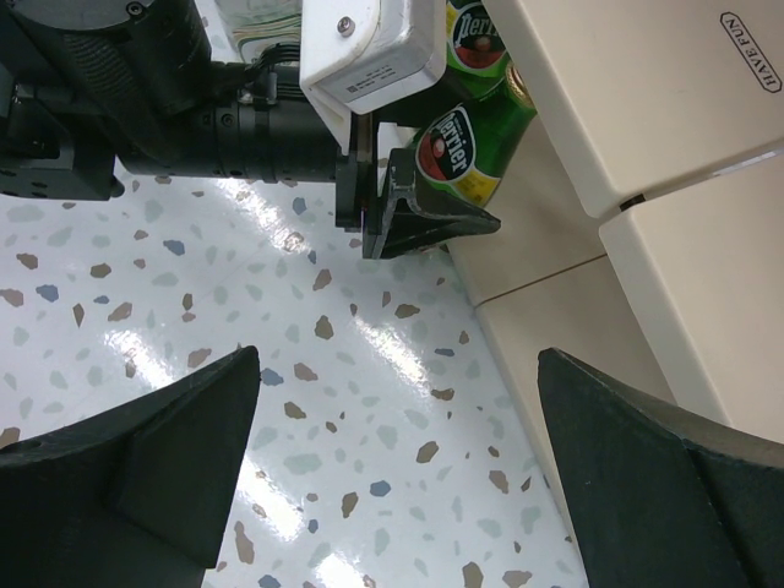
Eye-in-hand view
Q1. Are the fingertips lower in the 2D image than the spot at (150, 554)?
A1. No

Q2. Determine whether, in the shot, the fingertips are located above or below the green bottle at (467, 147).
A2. Below

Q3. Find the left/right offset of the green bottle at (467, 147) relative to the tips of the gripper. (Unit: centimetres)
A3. Right by 3.6 cm

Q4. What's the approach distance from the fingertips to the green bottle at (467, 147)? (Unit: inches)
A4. 5.8 in

